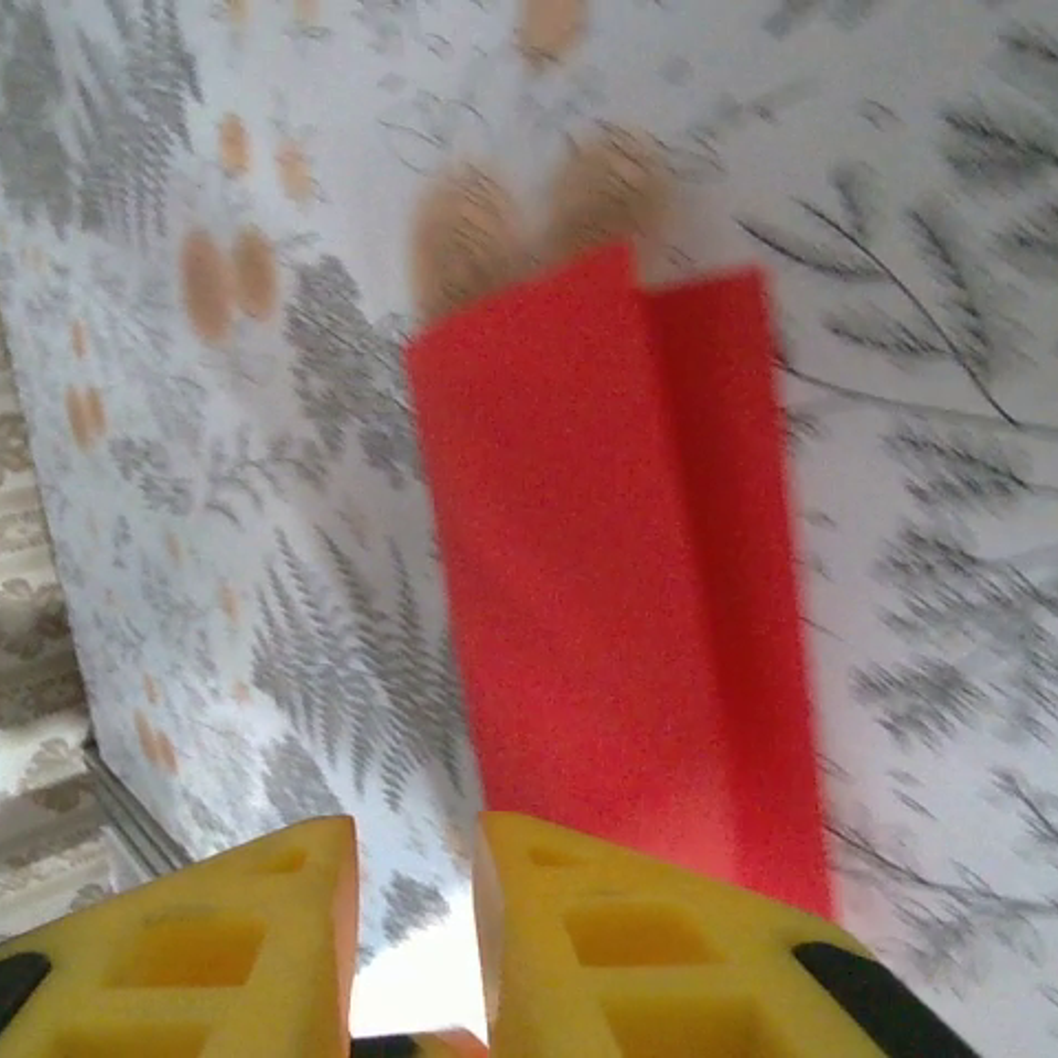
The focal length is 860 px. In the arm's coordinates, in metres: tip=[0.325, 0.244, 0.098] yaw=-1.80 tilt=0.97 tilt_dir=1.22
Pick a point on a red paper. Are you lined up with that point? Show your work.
Red paper: at (567, 435)
Where the gripper would land if lowered straight down: (853, 634)
Error right in the picture ≈ -0.054 m
Error up in the picture ≈ 0.025 m
Picture right, in the arm's axes = (cos(yaw), sin(yaw)) = (cos(-1.80), sin(-1.80)) = (-0.227, -0.974)
Picture up, in the arm's axes = (-sin(yaw), cos(yaw)) = (0.974, -0.227)
Move = error right × picture right + error up × picture up = -0.054 × (-0.227, -0.974) + 0.025 × (0.974, -0.227) = (0.037, 0.047) m
New position = tip + move = (0.325, 0.244) + (0.037, 0.047) = (0.362, 0.291) m
Distance to move = √(0.037² + 0.047²) = 0.060 m
Lined up (within 0.02 m)? 0.060 ≥ 0.02, so no
